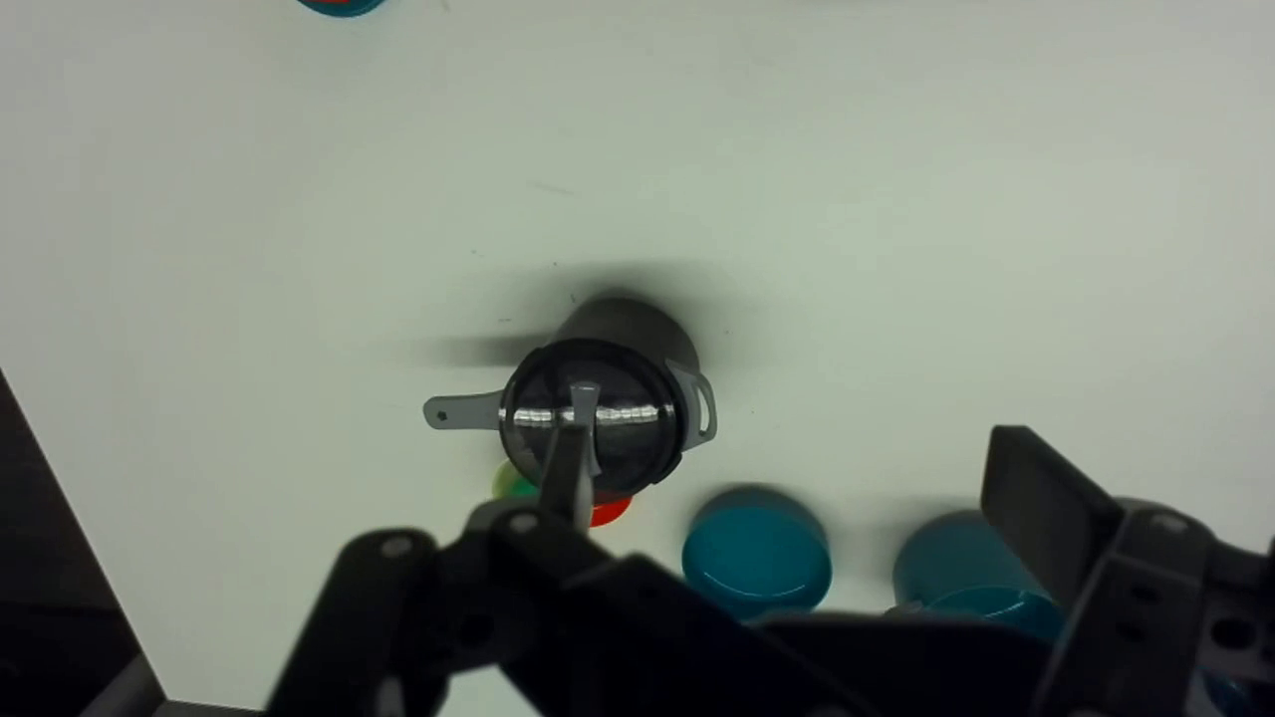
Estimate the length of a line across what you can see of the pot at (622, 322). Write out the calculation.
Physical size ≈ 11.3 cm
Edge pixels: (538, 348), (630, 495)
Size in the image = √((630 − 538)² + (495 − 348)²) = 173 px
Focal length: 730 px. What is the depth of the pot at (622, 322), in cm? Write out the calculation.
Depth = focal length × physical size / size in the image = 730 × 11.3 / 173 = 47.7 cm
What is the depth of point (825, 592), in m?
0.554
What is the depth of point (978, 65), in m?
0.416
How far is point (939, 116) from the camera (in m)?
0.431
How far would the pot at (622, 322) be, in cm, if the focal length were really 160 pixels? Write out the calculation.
Depth = focal length × physical size / size in the image = 160 × 11.3 / 173 = 10.5 cm
